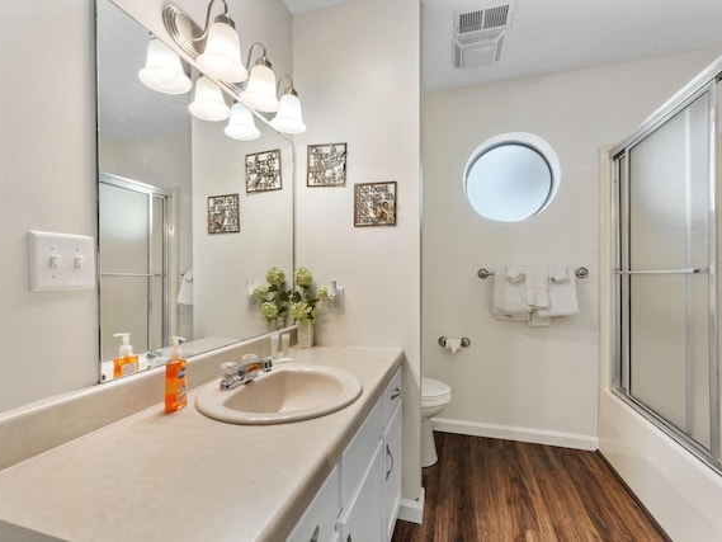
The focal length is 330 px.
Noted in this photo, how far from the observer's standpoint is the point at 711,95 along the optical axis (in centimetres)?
129

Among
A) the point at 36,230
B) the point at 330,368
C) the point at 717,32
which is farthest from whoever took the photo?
the point at 717,32

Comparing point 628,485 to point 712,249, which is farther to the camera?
point 628,485

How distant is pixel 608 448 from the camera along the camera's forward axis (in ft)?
6.29

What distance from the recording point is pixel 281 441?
2.23 ft

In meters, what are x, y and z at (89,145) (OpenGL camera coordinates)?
(-0.64, 0.30, -0.79)

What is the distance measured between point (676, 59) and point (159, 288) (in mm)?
3015

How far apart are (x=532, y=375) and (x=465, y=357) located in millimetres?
441

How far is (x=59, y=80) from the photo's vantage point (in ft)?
2.39

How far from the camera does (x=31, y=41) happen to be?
26.7 inches

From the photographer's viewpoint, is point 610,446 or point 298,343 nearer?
point 298,343

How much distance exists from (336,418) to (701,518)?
1511mm

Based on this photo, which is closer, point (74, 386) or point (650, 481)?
point (74, 386)

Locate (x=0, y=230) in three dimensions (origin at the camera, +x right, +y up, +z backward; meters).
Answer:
(-0.68, 0.08, -0.63)

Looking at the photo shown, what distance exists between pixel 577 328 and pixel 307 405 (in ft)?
6.13

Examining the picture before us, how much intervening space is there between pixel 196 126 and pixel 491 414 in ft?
7.81

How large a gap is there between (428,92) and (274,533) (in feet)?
8.57

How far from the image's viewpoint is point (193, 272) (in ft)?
3.64

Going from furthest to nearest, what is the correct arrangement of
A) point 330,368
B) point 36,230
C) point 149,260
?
point 330,368, point 149,260, point 36,230

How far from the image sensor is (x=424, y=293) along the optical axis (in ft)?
7.81

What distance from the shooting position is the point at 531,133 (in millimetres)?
2190

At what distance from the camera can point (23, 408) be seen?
646 mm

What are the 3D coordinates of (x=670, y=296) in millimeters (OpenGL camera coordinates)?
(1600, -131, -1660)
